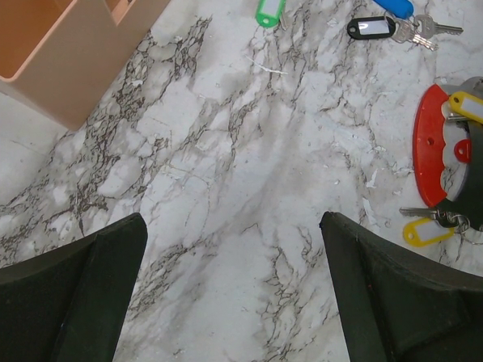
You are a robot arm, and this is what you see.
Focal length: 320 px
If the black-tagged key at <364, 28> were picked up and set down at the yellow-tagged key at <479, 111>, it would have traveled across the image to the right.
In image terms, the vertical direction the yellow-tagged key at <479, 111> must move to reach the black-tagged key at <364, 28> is up.
